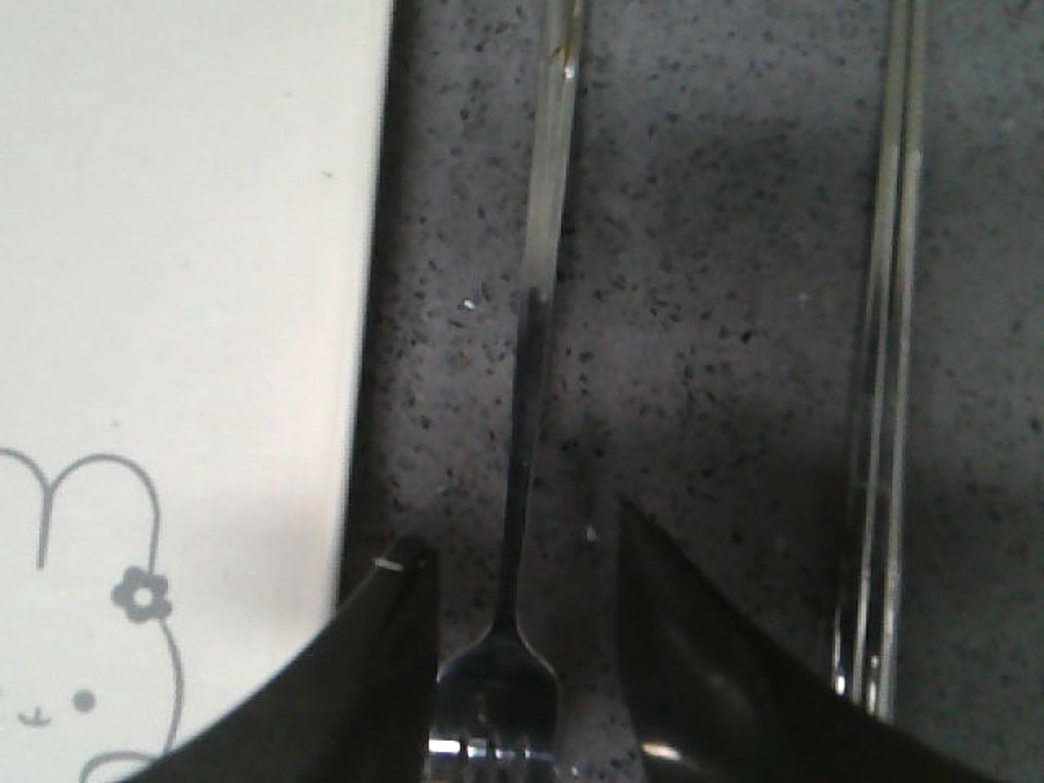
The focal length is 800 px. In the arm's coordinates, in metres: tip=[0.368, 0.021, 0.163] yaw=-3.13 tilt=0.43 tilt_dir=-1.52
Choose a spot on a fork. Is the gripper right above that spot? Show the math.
Fork: pixel (529, 408)
Where the gripper would land: (540, 544)
Gap right in the picture ≈ -0.001 m
Gap up in the picture ≈ 0.028 m
Picture right, in the arm's axes = (cos(yaw), sin(yaw)) = (cos(-3.13), sin(-3.13)) = (-1.000, -0.012)
Picture up, in the arm's axes = (-sin(yaw), cos(yaw)) = (0.012, -1.000)
Move = gap right × picture right + gap up × picture up = -0.001 × (-1.000, -0.012) + 0.028 × (0.012, -1.000) = (0.001, -0.028) m
Goal = tip + move = (0.368, 0.021) + (0.001, -0.028) = (0.369, -0.007) m
Length of the move = √(0.001² + (-0.028)²) = 0.028 m
Lined up (within 0.02 m)? 0.028 ≥ 0.02, so no
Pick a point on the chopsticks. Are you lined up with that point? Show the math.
Chopsticks: pixel (886, 358)
Where the gripper would land: (540, 544)
Gap right in the picture ≈ 0.073 m
Gap up in the picture ≈ 0.037 m
Picture right, in the arm's axes = (cos(yaw), sin(yaw)) = (cos(-3.13), sin(-3.13)) = (-1.000, -0.012)
Picture up, in the arm's axes = (-sin(yaw), cos(yaw)) = (0.012, -1.000)
Move = gap right × picture right + gap up × picture up = 0.073 × (-1.000, -0.012) + 0.037 × (0.012, -1.000) = (-0.073, -0.038) m
Goal = tip + move = (0.368, 0.021) + (-0.073, -0.038) = (0.295, -0.017) m
Length of the move = √((-0.073)² + (-0.038)²) = 0.082 m
Lined up (within 0.02 m)? 0.082 ≥ 0.02, so no
